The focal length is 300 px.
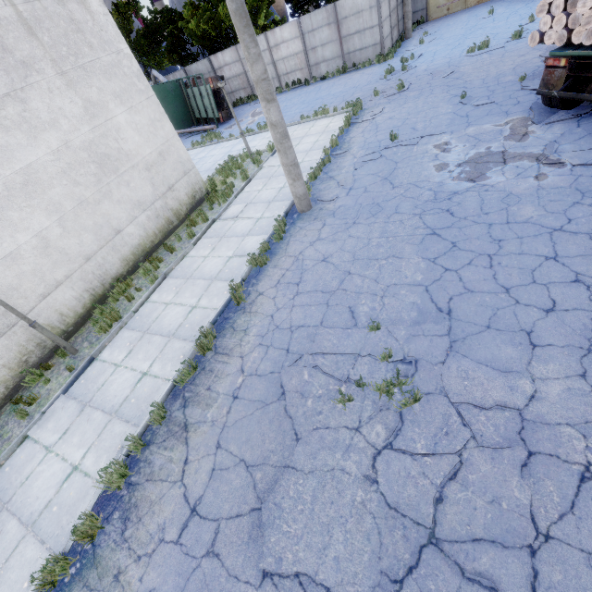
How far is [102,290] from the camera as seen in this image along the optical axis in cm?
942

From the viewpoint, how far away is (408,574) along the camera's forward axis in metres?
3.25

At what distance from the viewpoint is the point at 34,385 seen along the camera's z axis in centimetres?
772

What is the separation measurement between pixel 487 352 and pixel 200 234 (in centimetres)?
918

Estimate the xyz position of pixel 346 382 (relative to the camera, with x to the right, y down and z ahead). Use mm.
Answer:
(856, 1468, 5023)

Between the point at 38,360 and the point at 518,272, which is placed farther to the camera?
the point at 38,360

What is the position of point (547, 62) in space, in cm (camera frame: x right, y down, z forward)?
(690, -642, 813)

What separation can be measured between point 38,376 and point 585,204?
1302 centimetres

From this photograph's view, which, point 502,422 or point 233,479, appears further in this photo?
point 233,479

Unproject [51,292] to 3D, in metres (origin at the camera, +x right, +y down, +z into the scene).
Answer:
(-6.81, -0.09, 8.24)

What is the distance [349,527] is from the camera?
3.67 meters

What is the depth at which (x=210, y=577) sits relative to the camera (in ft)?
12.4

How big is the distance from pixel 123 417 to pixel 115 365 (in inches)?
66.5

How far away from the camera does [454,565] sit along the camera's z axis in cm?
319

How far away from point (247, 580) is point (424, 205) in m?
8.12

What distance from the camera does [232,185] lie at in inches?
504

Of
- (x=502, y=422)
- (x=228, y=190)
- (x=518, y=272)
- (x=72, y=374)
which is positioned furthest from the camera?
(x=228, y=190)

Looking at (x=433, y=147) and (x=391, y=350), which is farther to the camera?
(x=433, y=147)

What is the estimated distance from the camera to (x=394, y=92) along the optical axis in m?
14.8

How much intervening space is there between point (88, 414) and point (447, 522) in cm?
692

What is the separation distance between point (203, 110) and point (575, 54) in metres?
22.7

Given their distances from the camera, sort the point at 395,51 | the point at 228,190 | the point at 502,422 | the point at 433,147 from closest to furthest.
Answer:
the point at 502,422, the point at 433,147, the point at 228,190, the point at 395,51

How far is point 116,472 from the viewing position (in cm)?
497
